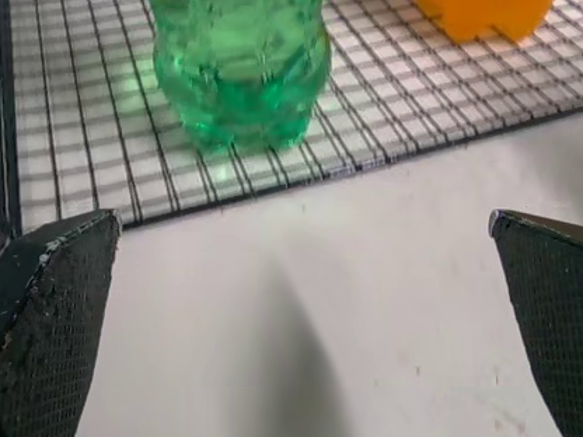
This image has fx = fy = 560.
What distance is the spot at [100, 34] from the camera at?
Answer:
The depth is 9.7 in.
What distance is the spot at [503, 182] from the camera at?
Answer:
The depth is 7.7 in.
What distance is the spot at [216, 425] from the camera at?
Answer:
The depth is 5.4 in.
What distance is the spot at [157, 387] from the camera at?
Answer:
The depth is 5.6 in.
